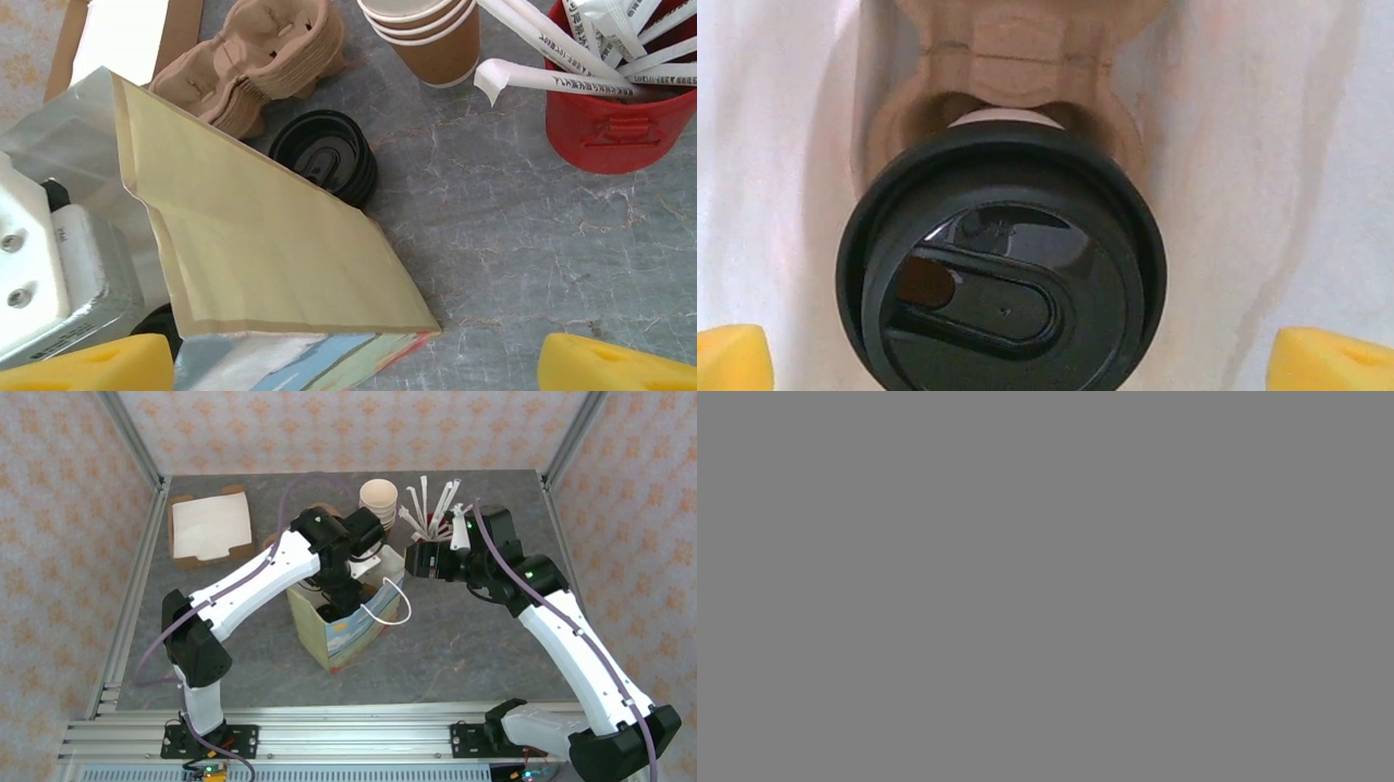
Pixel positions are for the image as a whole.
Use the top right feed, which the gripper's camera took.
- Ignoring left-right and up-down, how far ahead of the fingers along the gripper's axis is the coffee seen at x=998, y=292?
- 0.041 m
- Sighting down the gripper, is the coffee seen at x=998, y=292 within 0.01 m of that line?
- no
